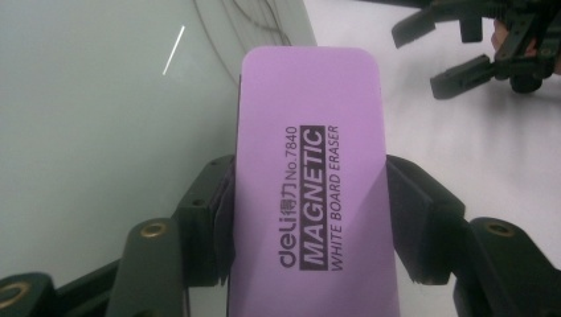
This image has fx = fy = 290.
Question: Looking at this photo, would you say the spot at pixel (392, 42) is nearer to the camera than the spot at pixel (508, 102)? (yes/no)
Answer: no

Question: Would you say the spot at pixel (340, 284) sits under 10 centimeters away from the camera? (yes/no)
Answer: yes

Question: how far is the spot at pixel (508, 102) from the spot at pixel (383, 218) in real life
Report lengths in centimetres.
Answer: It comes to 29.6 centimeters.

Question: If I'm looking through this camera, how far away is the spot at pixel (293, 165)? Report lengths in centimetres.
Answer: 8.4 centimeters.

